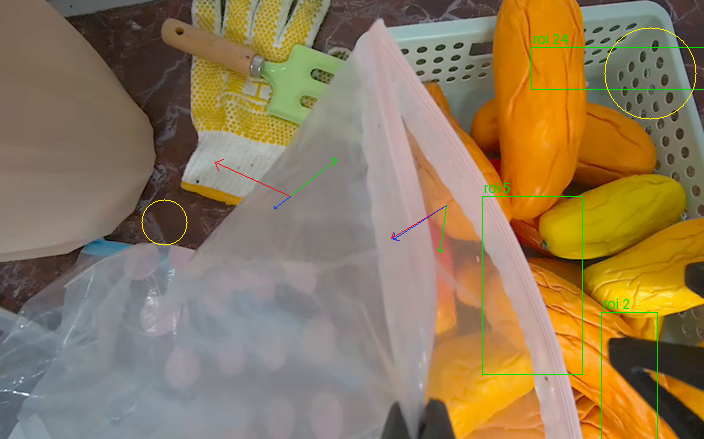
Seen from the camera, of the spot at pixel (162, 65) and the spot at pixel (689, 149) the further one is the spot at pixel (162, 65).
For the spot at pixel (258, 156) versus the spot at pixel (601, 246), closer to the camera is the spot at pixel (601, 246).
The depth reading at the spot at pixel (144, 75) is 15.5in.
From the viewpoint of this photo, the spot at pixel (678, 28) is 13.5in away.
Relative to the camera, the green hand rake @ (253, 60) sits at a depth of 14.1in.
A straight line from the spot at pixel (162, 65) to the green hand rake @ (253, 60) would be 3.8in long.
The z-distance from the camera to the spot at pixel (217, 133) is 14.3in.
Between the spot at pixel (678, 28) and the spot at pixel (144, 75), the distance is 21.1in.
